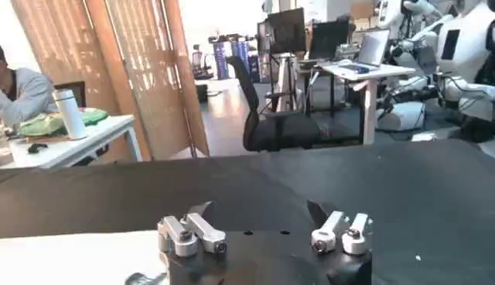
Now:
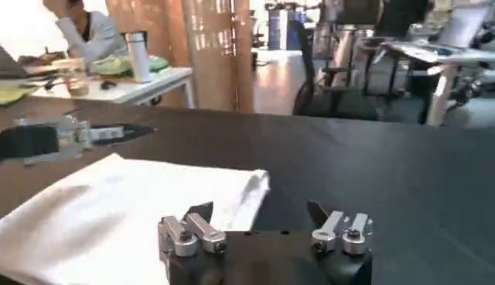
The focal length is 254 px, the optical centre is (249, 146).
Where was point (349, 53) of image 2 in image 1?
[289, 78]
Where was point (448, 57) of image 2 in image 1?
[366, 75]
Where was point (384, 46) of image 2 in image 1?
[316, 68]
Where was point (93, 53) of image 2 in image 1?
[20, 113]
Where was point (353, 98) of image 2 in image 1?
[296, 120]
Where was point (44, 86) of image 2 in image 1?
out of view
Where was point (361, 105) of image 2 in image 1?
[305, 125]
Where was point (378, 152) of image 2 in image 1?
[302, 185]
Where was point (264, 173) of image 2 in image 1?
hidden
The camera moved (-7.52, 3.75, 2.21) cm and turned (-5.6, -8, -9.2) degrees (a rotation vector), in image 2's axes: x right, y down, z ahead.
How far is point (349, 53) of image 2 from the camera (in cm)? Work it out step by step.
In image 1: (289, 78)
Lens distortion: small
Without the rotation = (289, 78) rotated by (5.6, 8, 9.2) degrees = (341, 58)
Disparity in x = 341 - 349 = -8 px, too small to triangulate
Depth by eye ≈ 228.4 cm
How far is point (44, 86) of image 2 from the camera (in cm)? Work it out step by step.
In image 1: out of view, so can't triangulate
Depth by eye ≈ 104.5 cm
